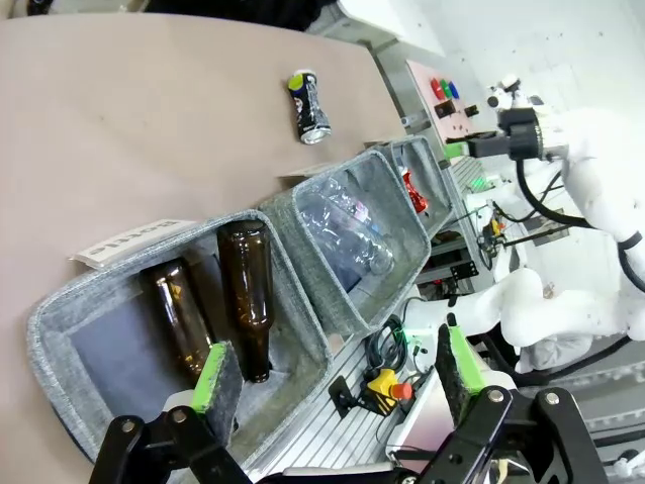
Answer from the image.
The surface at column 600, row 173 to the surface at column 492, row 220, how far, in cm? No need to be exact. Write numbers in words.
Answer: One hundred eighty-three centimetres.
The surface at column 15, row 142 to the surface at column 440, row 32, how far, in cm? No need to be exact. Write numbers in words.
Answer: Three hundred ninety-four centimetres.
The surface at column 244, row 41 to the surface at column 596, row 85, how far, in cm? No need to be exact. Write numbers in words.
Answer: Three hundred fifty-six centimetres.
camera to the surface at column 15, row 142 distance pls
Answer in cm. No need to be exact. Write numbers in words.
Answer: Twenty-seven centimetres.
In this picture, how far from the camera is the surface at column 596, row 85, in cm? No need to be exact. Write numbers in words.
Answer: Two hundred fifty-five centimetres.
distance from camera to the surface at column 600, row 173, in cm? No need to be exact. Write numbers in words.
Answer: Forty-nine centimetres.
